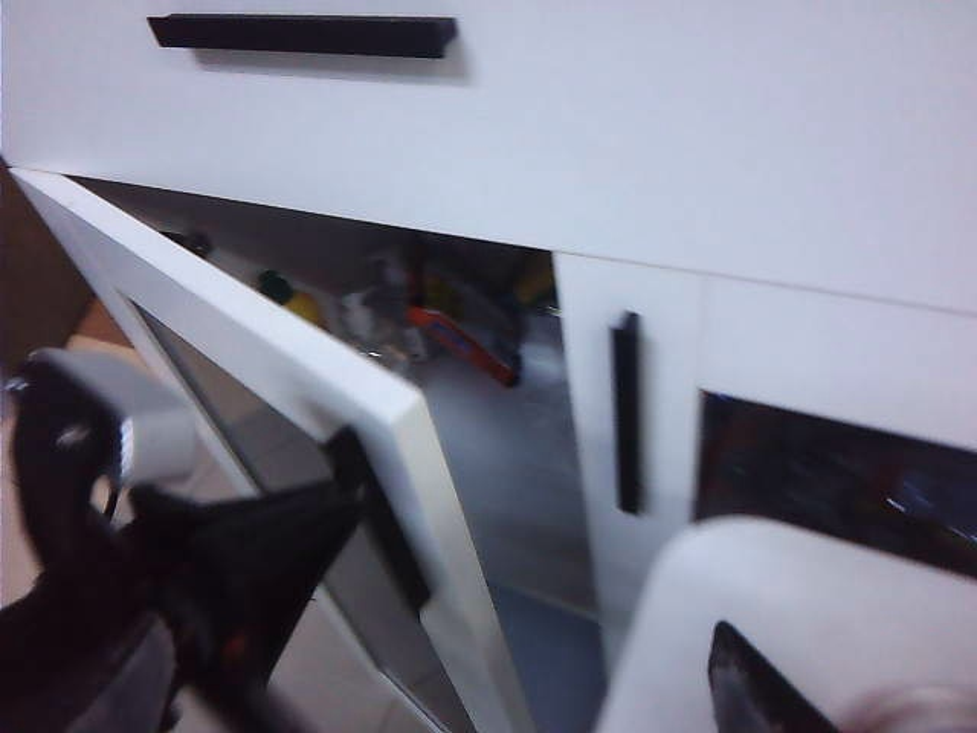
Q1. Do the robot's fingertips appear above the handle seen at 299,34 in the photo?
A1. no

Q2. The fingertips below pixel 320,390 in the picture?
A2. yes

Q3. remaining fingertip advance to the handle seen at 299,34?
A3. 24.2 cm

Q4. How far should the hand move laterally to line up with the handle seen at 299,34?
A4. 7.5 cm to the left

